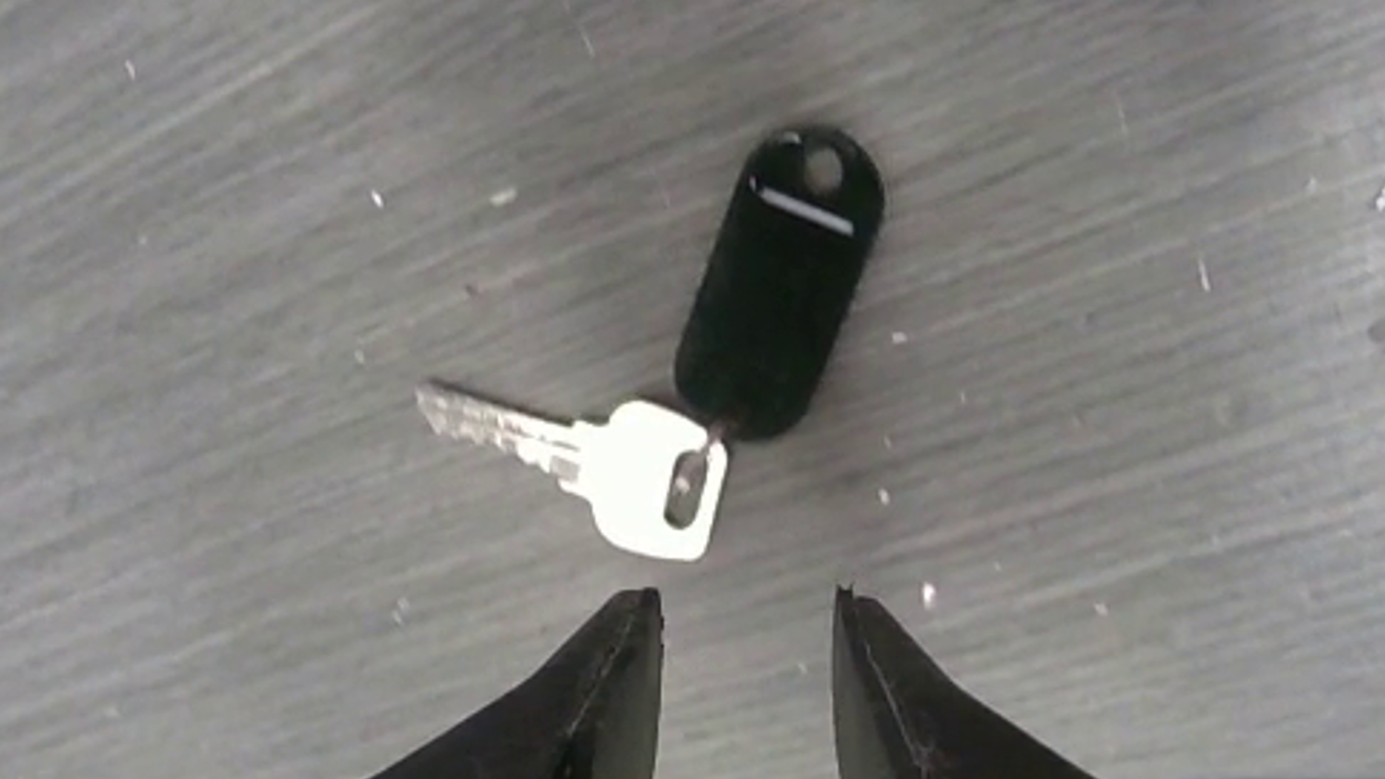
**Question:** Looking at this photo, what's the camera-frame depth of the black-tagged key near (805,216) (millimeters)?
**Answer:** about 162 mm

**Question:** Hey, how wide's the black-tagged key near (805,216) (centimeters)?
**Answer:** about 2.2 cm

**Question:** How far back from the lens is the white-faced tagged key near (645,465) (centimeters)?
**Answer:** about 18.0 cm

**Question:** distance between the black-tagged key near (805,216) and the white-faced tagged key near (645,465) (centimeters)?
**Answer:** about 4.7 cm

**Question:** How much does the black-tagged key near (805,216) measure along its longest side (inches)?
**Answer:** about 1.9 in

